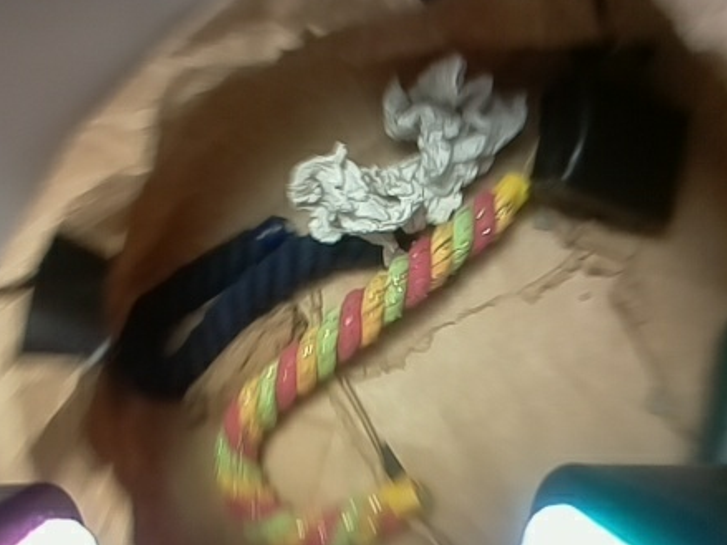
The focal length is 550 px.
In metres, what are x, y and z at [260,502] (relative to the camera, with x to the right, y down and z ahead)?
(-0.038, 0.088, 0.199)

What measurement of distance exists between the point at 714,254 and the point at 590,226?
0.045 metres

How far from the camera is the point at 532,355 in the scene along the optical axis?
8.43 inches

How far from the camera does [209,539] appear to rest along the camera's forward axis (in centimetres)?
19.6

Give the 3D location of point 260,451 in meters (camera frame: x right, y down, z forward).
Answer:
(-0.040, 0.070, 0.208)

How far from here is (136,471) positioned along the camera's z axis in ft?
0.626

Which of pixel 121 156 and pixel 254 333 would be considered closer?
pixel 121 156

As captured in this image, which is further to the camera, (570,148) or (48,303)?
(570,148)

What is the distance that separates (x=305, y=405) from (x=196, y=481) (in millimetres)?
53

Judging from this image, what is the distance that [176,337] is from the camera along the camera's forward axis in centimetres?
21.5

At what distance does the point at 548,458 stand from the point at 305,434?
3.57 inches

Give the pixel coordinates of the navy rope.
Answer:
[219,297]

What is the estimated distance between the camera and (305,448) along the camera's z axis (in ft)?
0.684

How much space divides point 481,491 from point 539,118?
13.9cm

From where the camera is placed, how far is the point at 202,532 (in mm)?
197

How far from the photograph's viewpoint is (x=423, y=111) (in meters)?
0.209

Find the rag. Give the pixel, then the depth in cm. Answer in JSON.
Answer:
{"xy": [409, 164], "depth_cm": 21.6}

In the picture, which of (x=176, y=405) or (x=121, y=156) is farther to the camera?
(x=176, y=405)

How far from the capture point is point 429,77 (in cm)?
20.5
